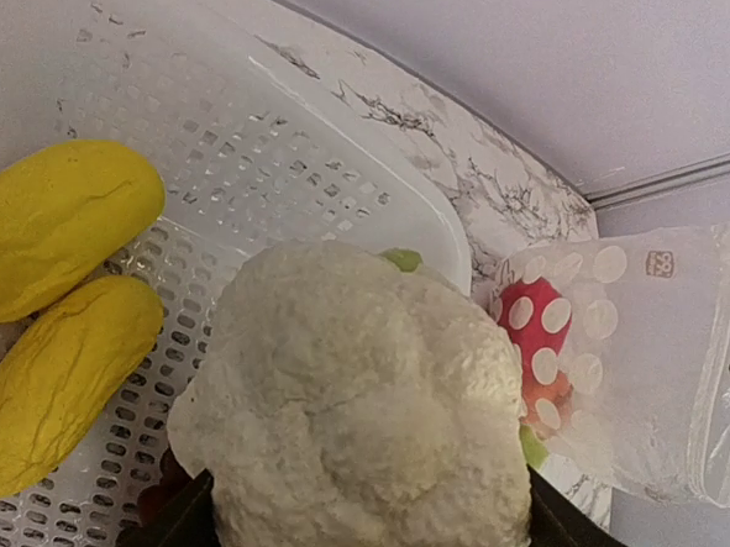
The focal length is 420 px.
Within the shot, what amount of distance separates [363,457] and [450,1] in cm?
40.2

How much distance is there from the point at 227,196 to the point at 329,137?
0.07 m

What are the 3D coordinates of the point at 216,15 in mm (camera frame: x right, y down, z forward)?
(-57, -100, 134)

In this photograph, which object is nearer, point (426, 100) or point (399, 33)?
point (399, 33)

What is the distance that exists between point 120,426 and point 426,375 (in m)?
0.17

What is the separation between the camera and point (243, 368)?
8.5 cm

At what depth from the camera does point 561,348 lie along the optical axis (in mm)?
287

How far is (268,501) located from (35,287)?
133 millimetres

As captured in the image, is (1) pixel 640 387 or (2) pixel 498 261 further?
(2) pixel 498 261

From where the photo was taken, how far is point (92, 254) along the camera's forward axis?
0.503ft

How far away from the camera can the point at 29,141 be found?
0.16 meters

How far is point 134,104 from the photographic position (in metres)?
0.16

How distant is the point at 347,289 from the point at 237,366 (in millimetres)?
30

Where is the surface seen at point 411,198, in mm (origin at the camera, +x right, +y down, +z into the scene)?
(23, -37, 203)

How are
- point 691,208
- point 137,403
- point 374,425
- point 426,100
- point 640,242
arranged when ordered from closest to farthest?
point 374,425 → point 137,403 → point 640,242 → point 426,100 → point 691,208

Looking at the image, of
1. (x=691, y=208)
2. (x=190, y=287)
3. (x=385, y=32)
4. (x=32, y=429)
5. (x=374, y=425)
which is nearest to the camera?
(x=374, y=425)

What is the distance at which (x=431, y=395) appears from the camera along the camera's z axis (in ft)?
0.25

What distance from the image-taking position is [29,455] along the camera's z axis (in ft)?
0.36

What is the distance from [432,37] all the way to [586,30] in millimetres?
169

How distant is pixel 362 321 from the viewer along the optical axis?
80 millimetres

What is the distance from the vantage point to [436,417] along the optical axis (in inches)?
2.92

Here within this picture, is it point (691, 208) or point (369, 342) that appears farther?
point (691, 208)

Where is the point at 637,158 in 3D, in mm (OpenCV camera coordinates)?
(484, -203, 612)
